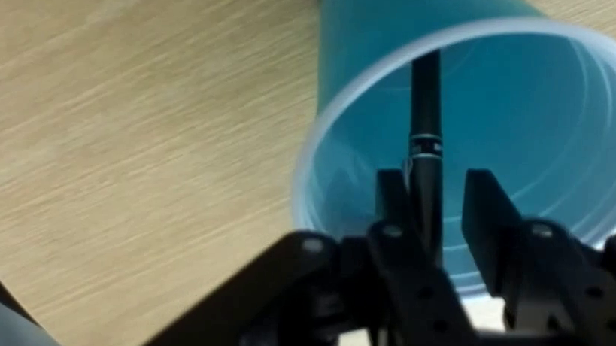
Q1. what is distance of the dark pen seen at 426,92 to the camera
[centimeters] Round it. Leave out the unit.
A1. 17

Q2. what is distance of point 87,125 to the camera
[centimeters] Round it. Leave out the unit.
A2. 26

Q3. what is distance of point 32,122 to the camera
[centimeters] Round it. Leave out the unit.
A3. 26

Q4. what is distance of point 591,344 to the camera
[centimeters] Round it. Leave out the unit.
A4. 8

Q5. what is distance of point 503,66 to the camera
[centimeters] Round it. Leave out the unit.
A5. 20

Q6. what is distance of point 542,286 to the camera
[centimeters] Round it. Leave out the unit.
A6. 11

